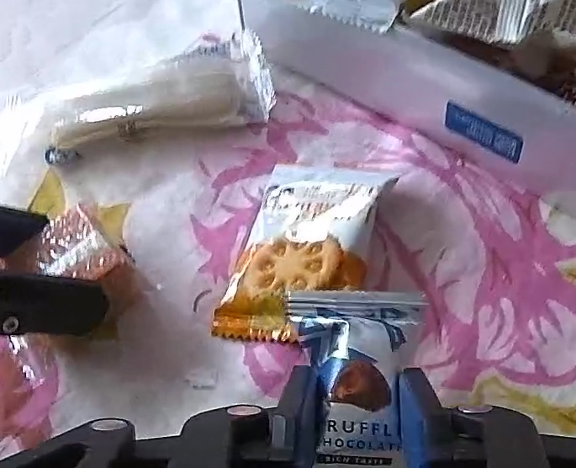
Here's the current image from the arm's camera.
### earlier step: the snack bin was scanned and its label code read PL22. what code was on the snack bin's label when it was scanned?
PL22

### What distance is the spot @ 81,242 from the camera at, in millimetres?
199 mm.

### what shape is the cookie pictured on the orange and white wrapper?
it's roughly round with a bumpy, scalloped edge.

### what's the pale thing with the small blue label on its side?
a box holding some packets

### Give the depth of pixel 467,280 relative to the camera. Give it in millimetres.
202 mm.

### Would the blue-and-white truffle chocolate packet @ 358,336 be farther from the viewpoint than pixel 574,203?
No.

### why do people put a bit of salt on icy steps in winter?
salt lowers the freezing point of water, so it helps the ice melt.

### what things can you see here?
there are several wrapped snacks, a pale box with more packets in it, a pink and white patterned cloth, and dark gripper parts.

